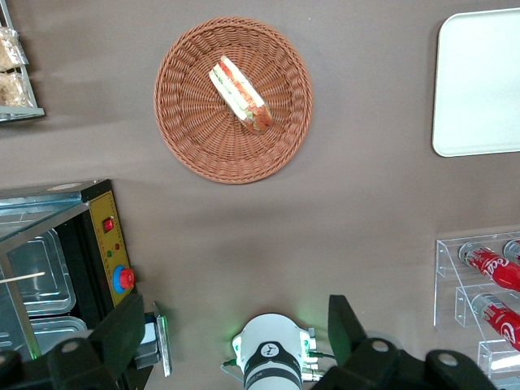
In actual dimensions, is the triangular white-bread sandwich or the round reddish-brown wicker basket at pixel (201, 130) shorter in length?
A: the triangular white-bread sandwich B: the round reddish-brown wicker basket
A
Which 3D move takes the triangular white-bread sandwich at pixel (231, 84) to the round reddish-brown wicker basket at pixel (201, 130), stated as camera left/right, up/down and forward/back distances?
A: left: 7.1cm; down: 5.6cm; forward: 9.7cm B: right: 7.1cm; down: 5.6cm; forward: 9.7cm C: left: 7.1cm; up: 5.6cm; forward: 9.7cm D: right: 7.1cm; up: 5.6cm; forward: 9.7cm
A
